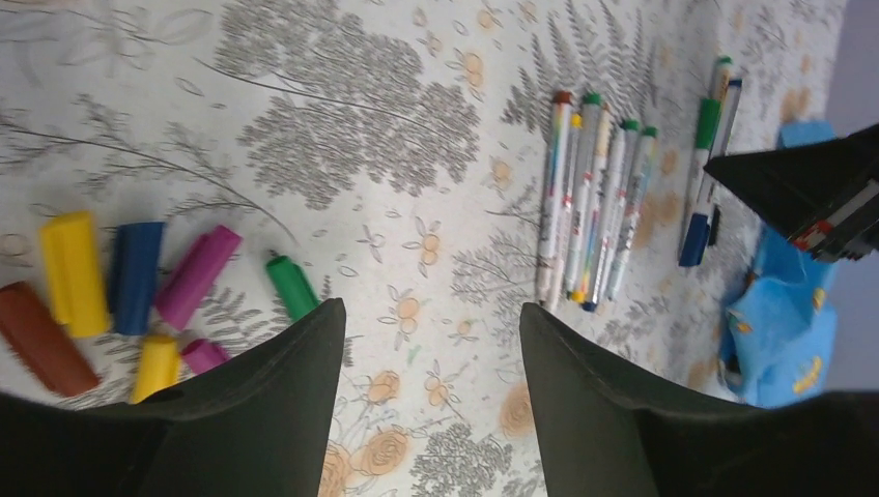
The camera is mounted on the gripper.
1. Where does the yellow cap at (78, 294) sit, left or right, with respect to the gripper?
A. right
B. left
B
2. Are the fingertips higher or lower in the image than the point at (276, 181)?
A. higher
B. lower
B
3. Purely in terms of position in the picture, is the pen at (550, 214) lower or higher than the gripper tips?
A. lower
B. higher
B
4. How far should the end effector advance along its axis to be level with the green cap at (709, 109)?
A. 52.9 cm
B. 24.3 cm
B
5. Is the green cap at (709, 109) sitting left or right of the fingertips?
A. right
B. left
A
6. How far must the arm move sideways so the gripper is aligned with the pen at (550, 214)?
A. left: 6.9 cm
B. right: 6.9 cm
B
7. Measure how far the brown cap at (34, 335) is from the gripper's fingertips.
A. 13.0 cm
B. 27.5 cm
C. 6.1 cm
A
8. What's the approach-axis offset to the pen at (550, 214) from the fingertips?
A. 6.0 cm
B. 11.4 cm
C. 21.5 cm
B
